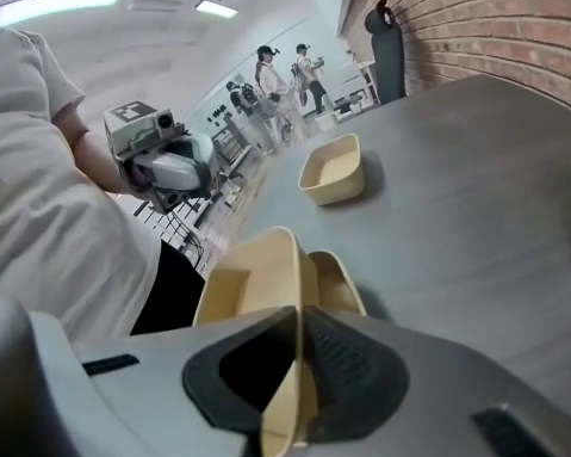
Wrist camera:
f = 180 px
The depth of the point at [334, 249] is 9.4 inches.
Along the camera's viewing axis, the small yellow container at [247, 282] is 8.0 inches out.
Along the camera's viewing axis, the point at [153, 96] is 121.1 inches out.
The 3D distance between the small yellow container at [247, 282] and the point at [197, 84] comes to 200.2 inches.
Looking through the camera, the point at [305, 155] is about 20.0 inches away.
